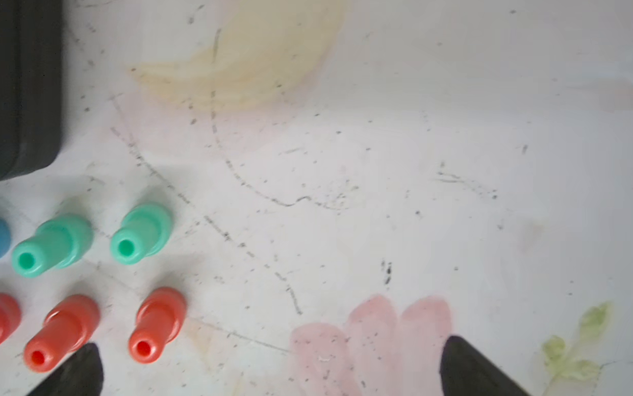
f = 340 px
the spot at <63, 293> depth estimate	0.192 metres
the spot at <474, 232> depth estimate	0.225 metres
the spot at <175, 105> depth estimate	0.183 metres
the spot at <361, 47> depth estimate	0.195 metres
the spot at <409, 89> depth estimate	0.204 metres
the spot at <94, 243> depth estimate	0.189 metres
